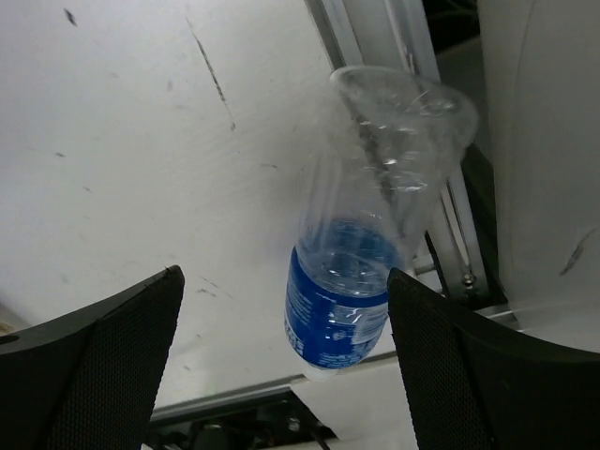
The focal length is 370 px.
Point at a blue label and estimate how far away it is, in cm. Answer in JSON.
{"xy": [334, 328], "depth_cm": 19.1}
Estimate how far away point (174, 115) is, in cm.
19.4
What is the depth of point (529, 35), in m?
0.152
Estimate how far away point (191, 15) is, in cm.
16.5
